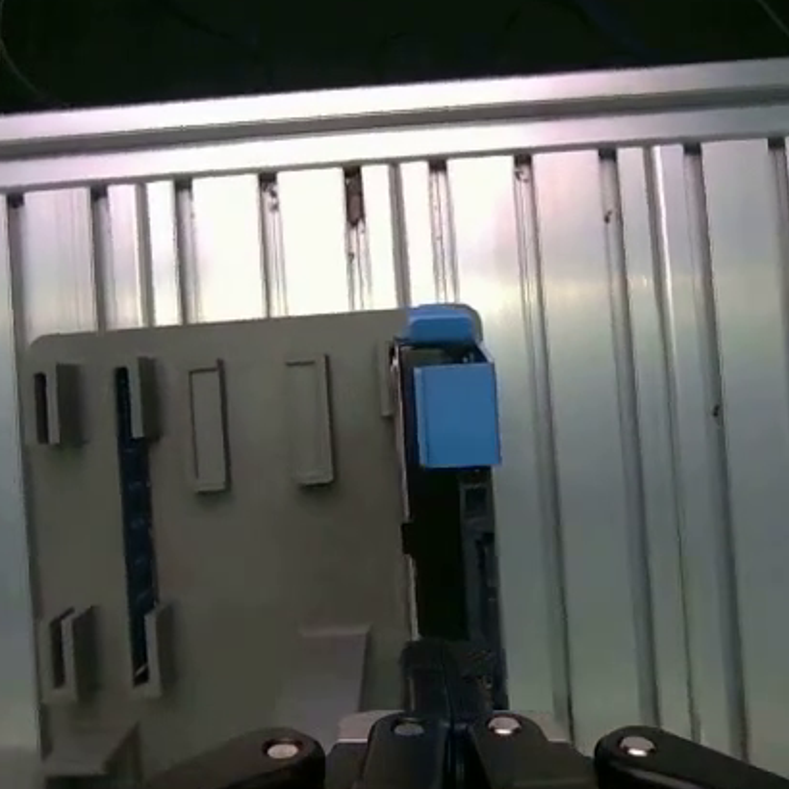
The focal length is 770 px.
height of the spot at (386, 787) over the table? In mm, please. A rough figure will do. 260 mm
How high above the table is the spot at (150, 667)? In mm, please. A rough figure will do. 31 mm
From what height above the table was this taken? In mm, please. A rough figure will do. 356 mm
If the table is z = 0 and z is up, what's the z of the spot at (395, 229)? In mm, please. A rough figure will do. 0 mm
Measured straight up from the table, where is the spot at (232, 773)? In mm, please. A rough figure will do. 252 mm
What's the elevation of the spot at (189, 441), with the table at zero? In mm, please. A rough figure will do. 17 mm
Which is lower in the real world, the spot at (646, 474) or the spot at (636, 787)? the spot at (646, 474)
